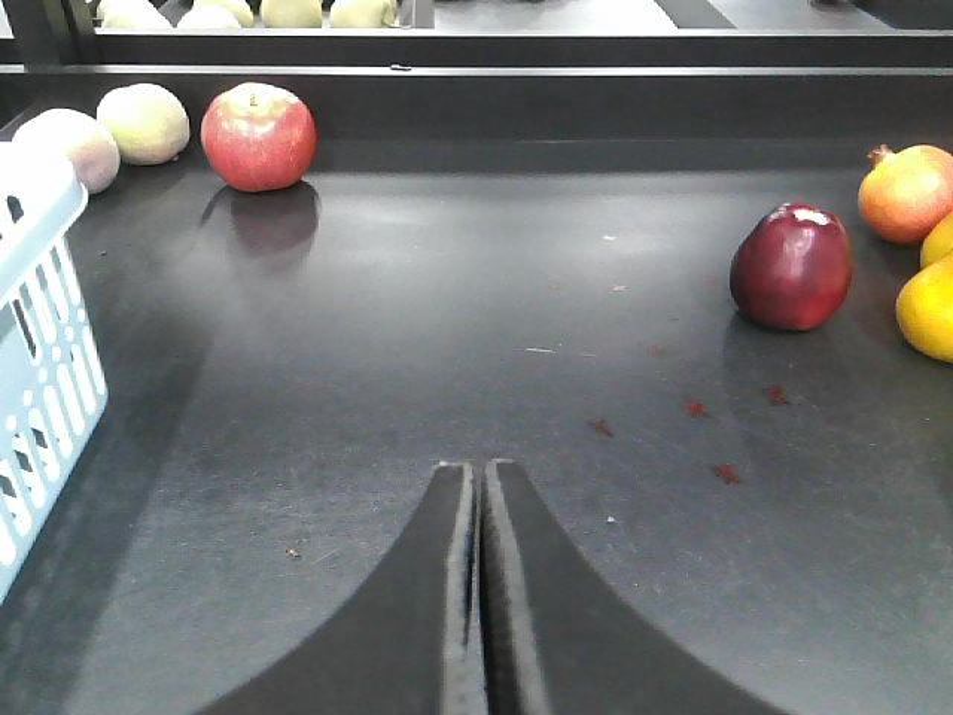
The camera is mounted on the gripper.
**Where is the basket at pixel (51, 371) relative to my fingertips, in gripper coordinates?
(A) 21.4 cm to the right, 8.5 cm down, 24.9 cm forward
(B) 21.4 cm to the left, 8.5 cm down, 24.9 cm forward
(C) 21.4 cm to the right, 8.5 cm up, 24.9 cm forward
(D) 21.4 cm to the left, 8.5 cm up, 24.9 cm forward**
(B) 21.4 cm to the left, 8.5 cm down, 24.9 cm forward

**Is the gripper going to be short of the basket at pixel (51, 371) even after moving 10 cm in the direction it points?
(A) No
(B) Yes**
(B) Yes

